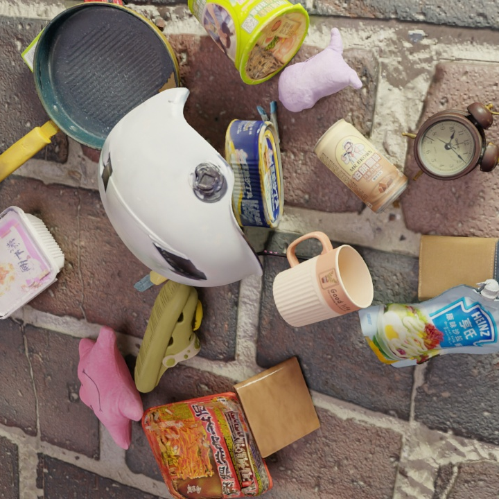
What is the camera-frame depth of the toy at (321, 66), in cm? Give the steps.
Edges: (279, 101), (353, 69)
Actual size parallel to the image plane ≈ 10.0 cm
Size in the image = √((353 - 279)² + (101 - 69)²) = 81 px
Focal length ≈ 640 px
Depth = focal length · actual size / size in the image = 640 · 10.0 / 81 = 79.0 cm
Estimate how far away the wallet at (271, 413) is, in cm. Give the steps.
Edges: (264, 370), (294, 442)
Actual size parallel to the image plane ≈ 11.1 cm
Size in the image = √((294 - 264)² + (442 - 370)²) = 78 px
Depth = focal length · actual size / size in the image = 640 · 11.1 / 78 = 91.1 cm
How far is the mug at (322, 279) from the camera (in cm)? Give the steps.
Edges: (272, 284), (373, 284)
Actual size parallel to the image plane ≈ 13.1 cm
Size in the image = 373 - 272 = 101 px
Depth = focal length · actual size / size in the image = 640 · 13.1 / 101 = 83.0 cm
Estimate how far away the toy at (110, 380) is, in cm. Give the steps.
Edges: (83, 338), (128, 448)
Actual size parallel to the image plane ≈ 19.2 cm
Size in the image = √((128 - 83)² + (448 - 338)²) = 119 px
Depth = focal length · actual size / size in the image = 640 · 19.2 / 119 = 103.3 cm
